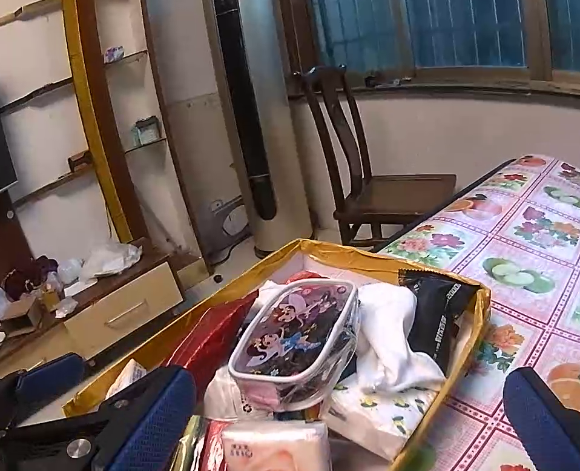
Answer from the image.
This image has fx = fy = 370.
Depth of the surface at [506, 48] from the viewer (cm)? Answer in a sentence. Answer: From where the picture was taken, the surface at [506, 48] is about 130 cm away.
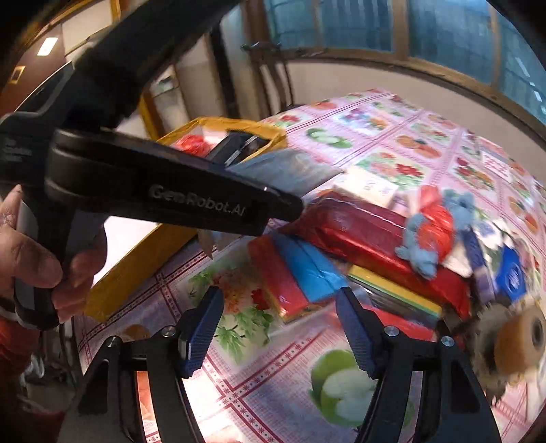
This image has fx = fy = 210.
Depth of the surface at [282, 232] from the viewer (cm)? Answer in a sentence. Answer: From where the picture was taken, the surface at [282, 232] is about 17 cm away.
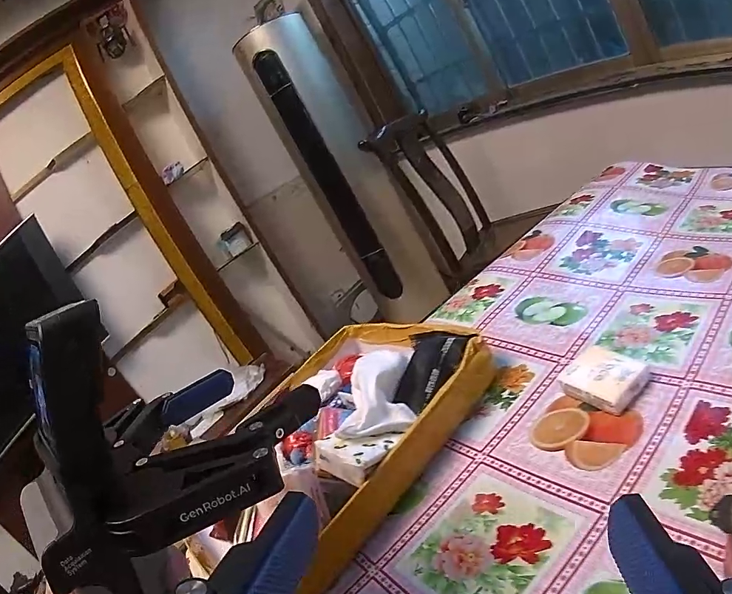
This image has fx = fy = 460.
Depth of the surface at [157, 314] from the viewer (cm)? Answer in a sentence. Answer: From where the picture was taken, the surface at [157, 314] is about 205 cm away.
